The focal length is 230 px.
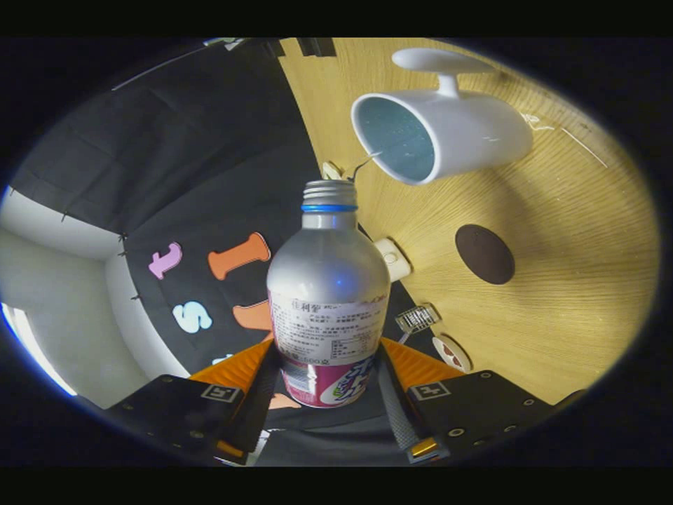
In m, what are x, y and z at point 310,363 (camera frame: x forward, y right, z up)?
(0.103, -0.012, -0.064)

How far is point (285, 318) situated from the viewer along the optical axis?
0.335 feet

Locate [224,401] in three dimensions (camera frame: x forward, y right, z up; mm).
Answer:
(60, -41, -64)

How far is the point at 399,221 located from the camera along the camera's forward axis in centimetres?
41.2

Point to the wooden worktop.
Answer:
(566, 280)

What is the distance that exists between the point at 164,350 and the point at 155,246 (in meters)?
0.946

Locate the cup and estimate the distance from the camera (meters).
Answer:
(447,134), 0.078 meters

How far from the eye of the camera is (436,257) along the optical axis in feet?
1.174

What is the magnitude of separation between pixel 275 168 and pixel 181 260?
63.5 centimetres

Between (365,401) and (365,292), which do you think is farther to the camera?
(365,401)

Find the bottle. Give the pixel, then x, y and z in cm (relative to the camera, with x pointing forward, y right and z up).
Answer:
[327, 294], at (9.3, -0.3, -2.0)

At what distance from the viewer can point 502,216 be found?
0.528 feet

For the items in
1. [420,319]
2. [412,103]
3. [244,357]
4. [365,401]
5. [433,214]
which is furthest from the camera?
[365,401]

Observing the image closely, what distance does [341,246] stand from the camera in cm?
10.0

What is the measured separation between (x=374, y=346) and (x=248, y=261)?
2.824 ft

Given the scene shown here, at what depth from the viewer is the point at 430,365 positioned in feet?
0.319

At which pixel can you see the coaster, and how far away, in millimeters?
(484, 254), 221 millimeters

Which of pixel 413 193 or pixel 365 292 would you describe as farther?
pixel 413 193

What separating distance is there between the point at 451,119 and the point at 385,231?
460 mm

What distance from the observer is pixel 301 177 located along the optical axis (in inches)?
34.35

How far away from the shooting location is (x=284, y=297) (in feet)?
0.323
